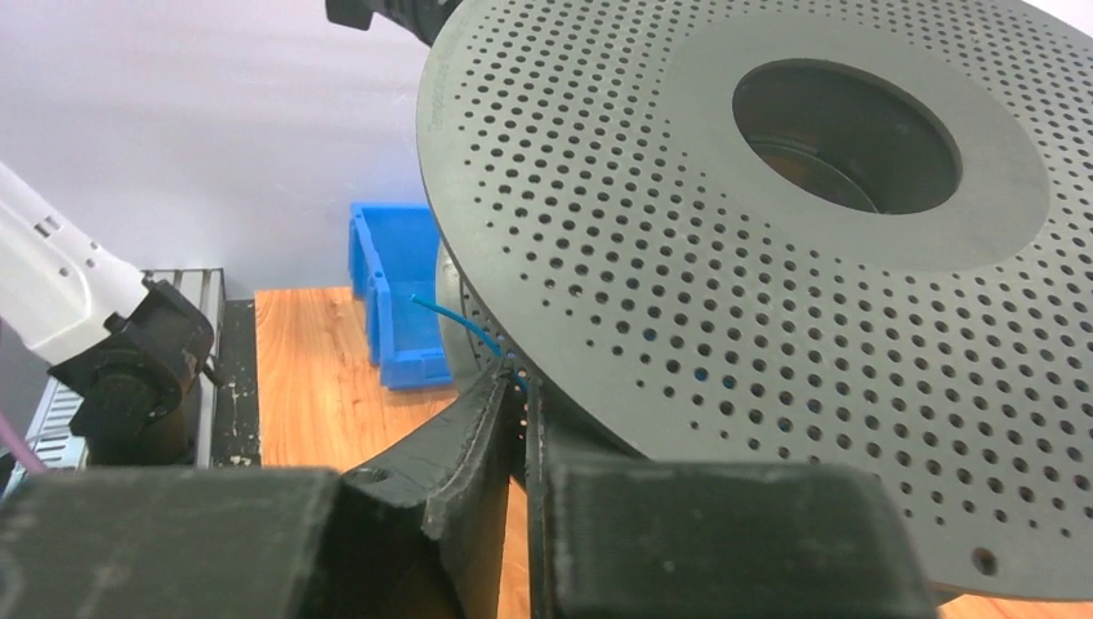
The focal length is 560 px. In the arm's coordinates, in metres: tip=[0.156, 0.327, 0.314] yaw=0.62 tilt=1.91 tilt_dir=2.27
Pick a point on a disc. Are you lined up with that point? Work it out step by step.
Disc: at (722, 258)
Spot straight below the gripper: (518, 373)
Offset right in the picture ~ 0.030 m
Offset up in the picture ~ -0.028 m, after correcting for the viewing angle (in raw pixels, the point is above the landing spot)
Picture right, in the arm's axes = (cos(yaw), sin(yaw)) = (cos(0.62), sin(0.62)) = (0.814, 0.581)
Picture up, in the arm's axes = (-sin(yaw), cos(yaw)) = (-0.581, 0.814)
Move = offset right * picture right + offset up * picture up = 0.030 * (0.814, 0.581) + (-0.028) * (-0.581, 0.814) = (0.041, -0.005) m
Goal = tip + move = (0.156, 0.327) + (0.041, -0.005) = (0.197, 0.322) m
Distance to move = sqrt(0.041**2 + (-0.005)**2) = 0.041 m
Lined up (within 0.02 m)? 0.041 >= 0.02, so no
